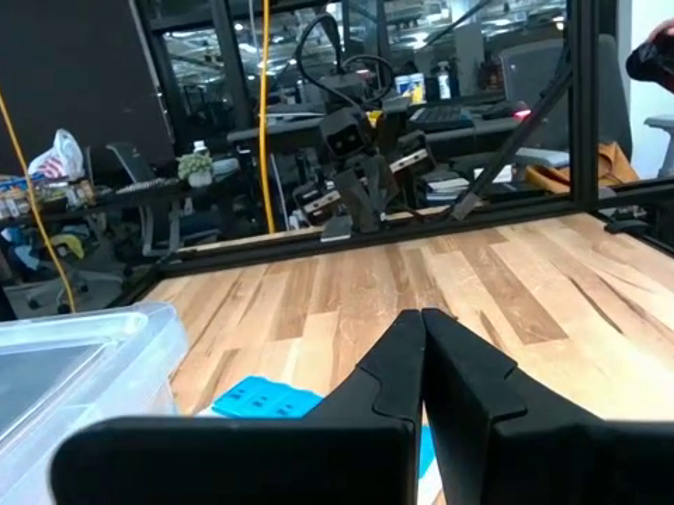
Quick one: depth of the point at (66, 86)? Roughly is fine. Answer in a sentence. I'd say 343 centimeters.
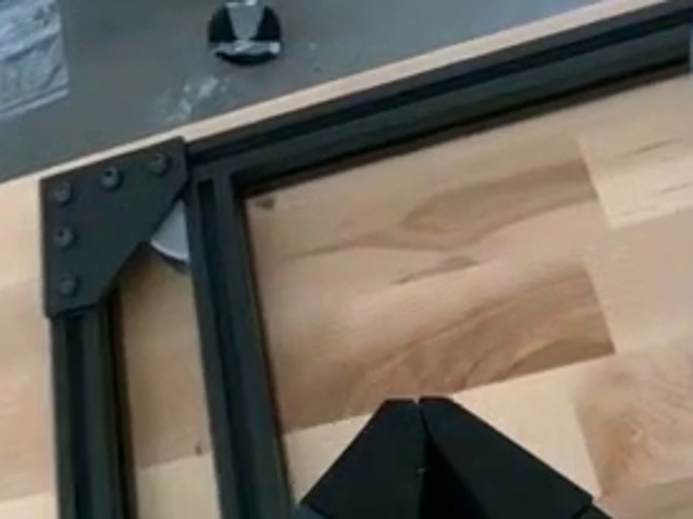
Quick one: depth of the point at (532, 255)? Roughly is fine. Answer in a sentence. I'd say 30 centimeters.
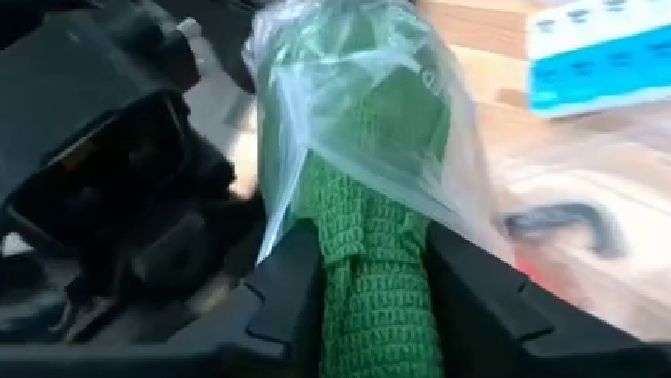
Quick one: depth of the point at (651, 143)? Roughly is fine. Answer in a sentence. I'd say 36 centimeters.
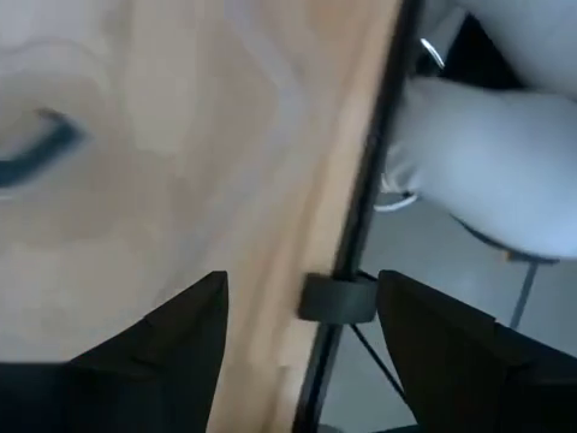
Quick one: depth of the point at (311, 344)? Roughly is fine. Answer in a sentence. I'd say 24 centimeters.
